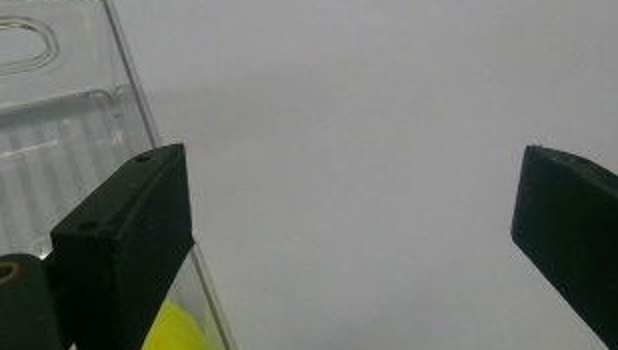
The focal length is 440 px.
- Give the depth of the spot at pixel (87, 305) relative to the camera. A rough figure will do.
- 0.07 metres, roughly.
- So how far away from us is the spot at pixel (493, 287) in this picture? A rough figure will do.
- Approximately 0.25 metres.
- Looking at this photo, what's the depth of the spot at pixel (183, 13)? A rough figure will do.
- I'd say 0.25 metres.
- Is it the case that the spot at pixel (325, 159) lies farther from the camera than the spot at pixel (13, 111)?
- yes
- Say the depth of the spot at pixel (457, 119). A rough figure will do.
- Estimated at 0.29 metres.
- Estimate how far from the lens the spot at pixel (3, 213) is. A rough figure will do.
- About 0.19 metres from the camera.
